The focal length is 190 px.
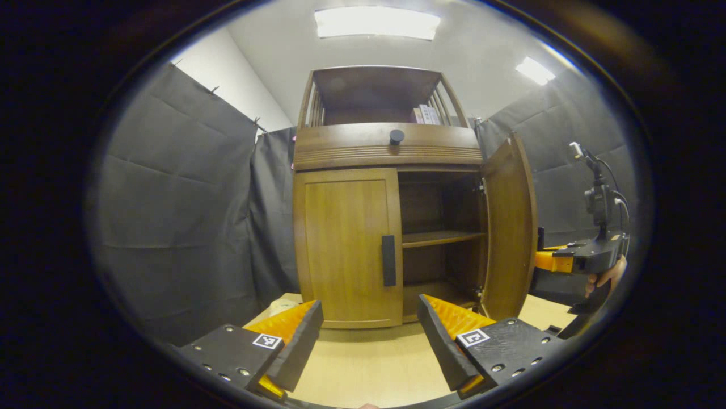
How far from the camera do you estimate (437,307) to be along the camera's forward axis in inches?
4.01

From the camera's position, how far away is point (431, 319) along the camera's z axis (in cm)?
8.8

